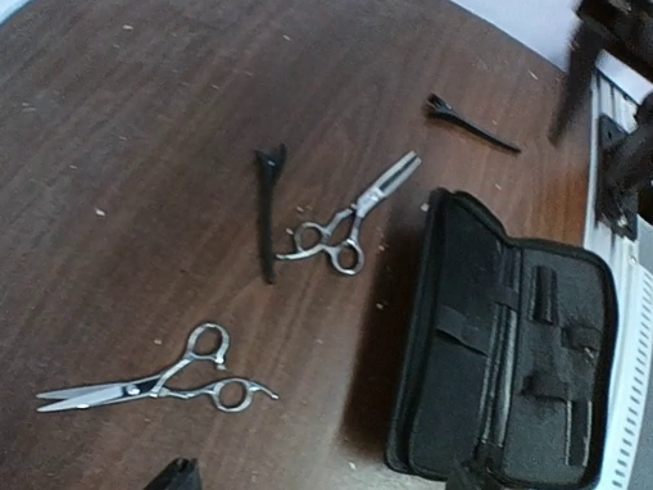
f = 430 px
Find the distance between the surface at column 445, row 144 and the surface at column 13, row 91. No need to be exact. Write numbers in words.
Forty-four centimetres

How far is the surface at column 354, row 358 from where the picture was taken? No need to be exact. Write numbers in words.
Thirty-one centimetres

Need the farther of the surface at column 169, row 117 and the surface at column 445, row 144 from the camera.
The surface at column 445, row 144

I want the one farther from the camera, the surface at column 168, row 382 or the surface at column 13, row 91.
The surface at column 13, row 91

